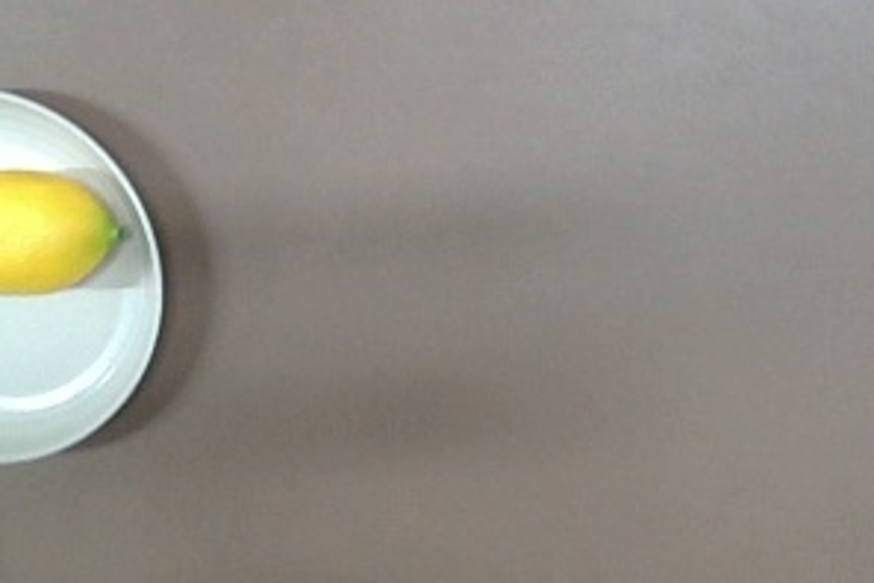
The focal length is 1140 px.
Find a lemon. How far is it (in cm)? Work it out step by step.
Location: (7, 231)
Opposite edges: (20, 172), (20, 292)
Apparent size = 292 - 172 = 120 px
Physical size ≈ 5.9 cm
Depth = focal length · physical size / apparent size = 1140 · 5.9 / 120 = 56.0 cm
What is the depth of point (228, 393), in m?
0.620
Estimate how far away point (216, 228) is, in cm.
60.4
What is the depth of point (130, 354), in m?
0.605
